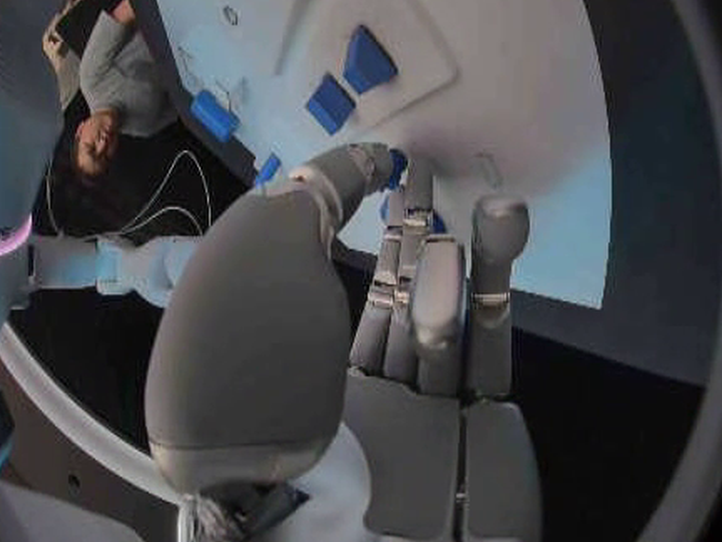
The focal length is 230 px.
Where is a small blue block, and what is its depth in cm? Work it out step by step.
Location: (368, 66)
Edges: (349, 44), (380, 84)
Span in pixels = sqrt((380 - 349)^2 + (84 - 44)^2) = 51 px
True span ≈ 1.8 cm
Depth = focal length * true span / span in pixels = 230 * 1.8 / 51 = 8.1 cm
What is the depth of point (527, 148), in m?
0.077
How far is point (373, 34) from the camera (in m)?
0.078
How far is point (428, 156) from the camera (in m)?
0.126
